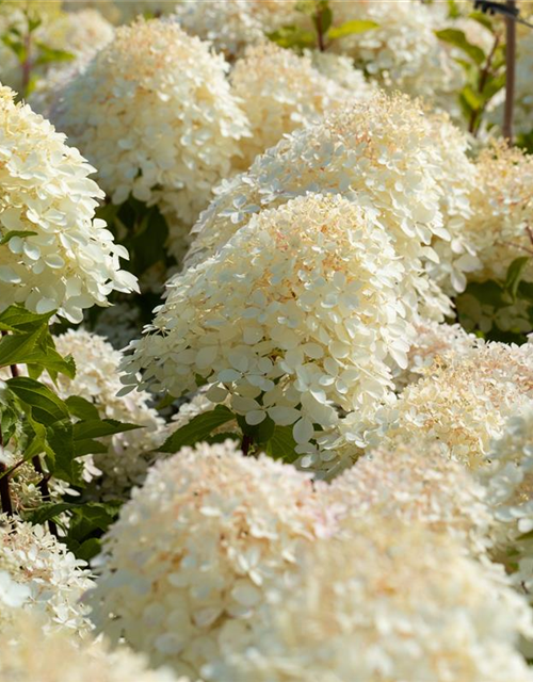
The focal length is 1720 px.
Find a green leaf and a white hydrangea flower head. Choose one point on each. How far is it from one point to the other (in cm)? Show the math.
Green leaf: at (197, 428), depth ≈ 108.3 cm
White hydrangea flower head: at (362, 174), depth ≈ 114.7 cm
Gap in the image plane ≈ 19.9 cm
Depth gap = 114.7 - 108.3 = 6.4 cm
Distance = √(gap in the image plane² + depth gap²) = √(19.9² + 6.4²) = 20.9 cm
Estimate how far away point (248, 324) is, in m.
1.03
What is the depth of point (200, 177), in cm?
141.3
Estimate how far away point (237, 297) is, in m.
1.03
